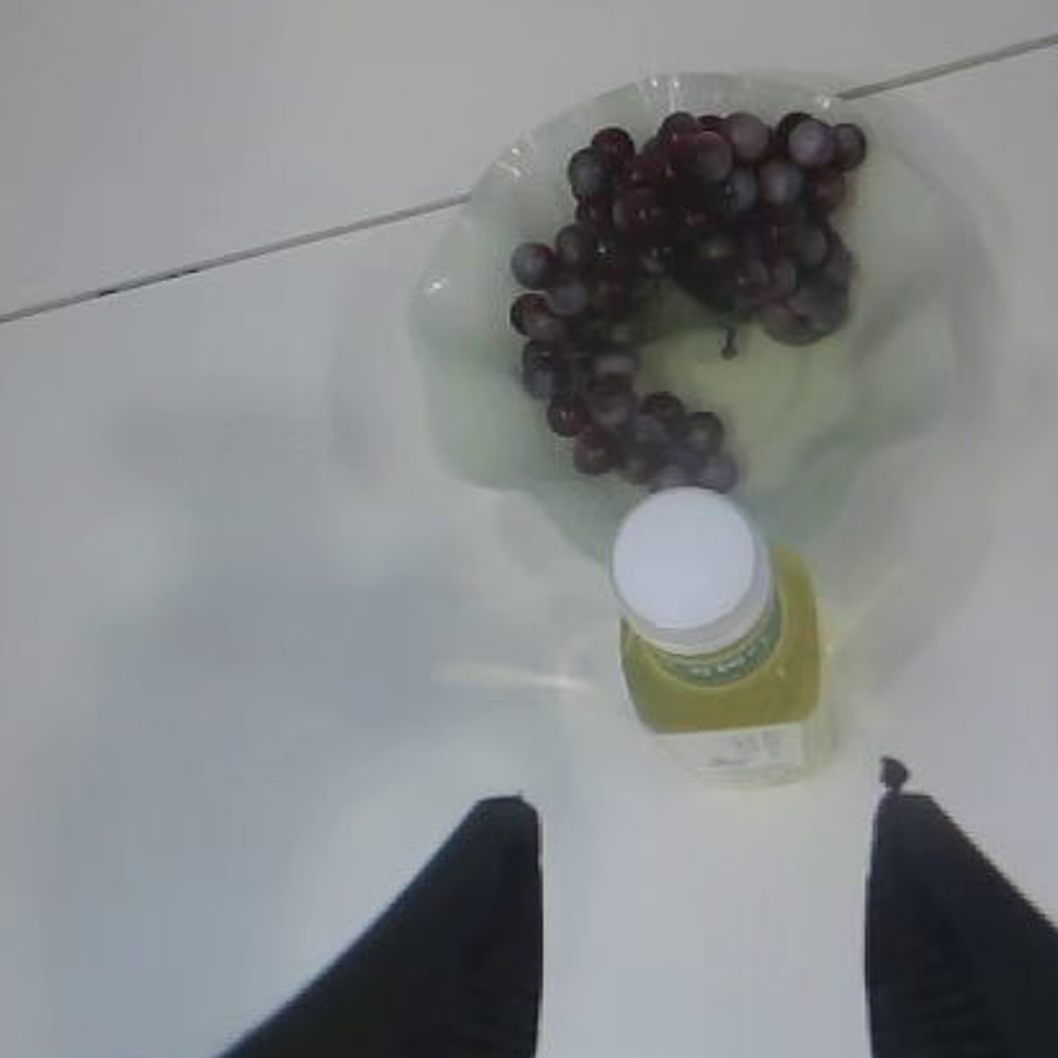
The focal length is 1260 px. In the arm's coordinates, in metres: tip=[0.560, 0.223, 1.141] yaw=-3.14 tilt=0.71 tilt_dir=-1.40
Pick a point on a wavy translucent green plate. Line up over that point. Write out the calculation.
Wavy translucent green plate: pixel (812, 415)
Spot straight below the gripper: (822, 964)
Offset right in the picture ≈ 0.001 m
Offset up in the picture ≈ 0.224 m
Picture right, in the arm's axes = (cos(yaw), sin(yaw)) = (cos(-3.14), sin(-3.14)) = (-1.000, -0.002)
Picture up, in the arm's axes = (-sin(yaw), cos(yaw)) = (0.002, -1.000)
Move = offset right * picture right + offset up * picture up = 0.001 * (-1.000, -0.002) + 0.224 * (0.002, -1.000) = (-0.001, -0.224) m
New position = tip + move = (0.560, 0.223) + (-0.001, -0.224) = (0.559, -0.001) m
Distance to move = sqrt((-0.001)^2 + (-0.224)^2) = 0.224 m
Lined up before moving (within 0.02 m)? 0.224 >= 0.02, so no
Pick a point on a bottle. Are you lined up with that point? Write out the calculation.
Bottle: pixel (719, 634)
Spot straight below the gripper: (822, 964)
Offset right in the picture ≈ -0.018 m
Offset up in the picture ≈ 0.075 m
Picture right, in the arm's axes = (cos(yaw), sin(yaw)) = (cos(-3.14), sin(-3.14)) = (-1.000, -0.002)
Picture up, in the arm's axes = (-sin(yaw), cos(yaw)) = (0.002, -1.000)
Move = offset right * picture right + offset up * picture up = -0.018 * (-1.000, -0.002) + 0.075 * (0.002, -1.000) = (0.018, -0.075) m
New position = tip + move = (0.560, 0.223) + (0.018, -0.075) = (0.578, 0.148) m
Distance to move = sqrt(0.018^2 + (-0.075)^2) = 0.077 m
Lined up (within 0.02 m)? 0.077 >= 0.02, so no
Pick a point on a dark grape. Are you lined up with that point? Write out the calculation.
Dark grape: pixel (812, 145)
Spot straight below the gripper: (822, 964)
Offset right in the picture ≈ 0.005 m
Offset up in the picture ≈ 0.306 m
Picture right, in the arm's axes = (cos(yaw), sin(yaw)) = (cos(-3.14), sin(-3.14)) = (-1.000, -0.002)
Picture up, in the arm's axes = (-sin(yaw), cos(yaw)) = (0.002, -1.000)
Move = offset right * picture right + offset up * picture up = 0.005 * (-1.000, -0.002) + 0.306 * (0.002, -1.000) = (-0.004, -0.306) m
New position = tip + move = (0.560, 0.223) + (-0.004, -0.306) = (0.556, -0.083) m
Distance to move = sqrt((-0.004)^2 + (-0.306)^2) = 0.306 m
Lined up (within 0.02 m)? 0.306 >= 0.02, so no
